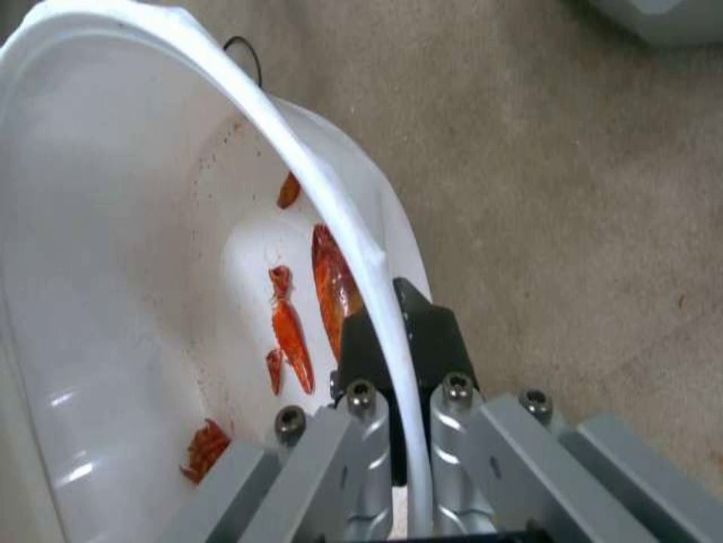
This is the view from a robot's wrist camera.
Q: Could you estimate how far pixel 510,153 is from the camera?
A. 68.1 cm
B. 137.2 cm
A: A
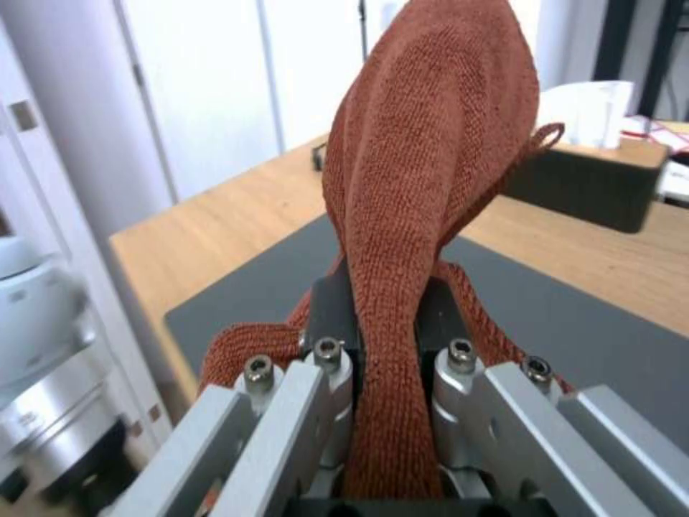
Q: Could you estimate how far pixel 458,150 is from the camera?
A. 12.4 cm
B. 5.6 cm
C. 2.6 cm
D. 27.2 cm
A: A
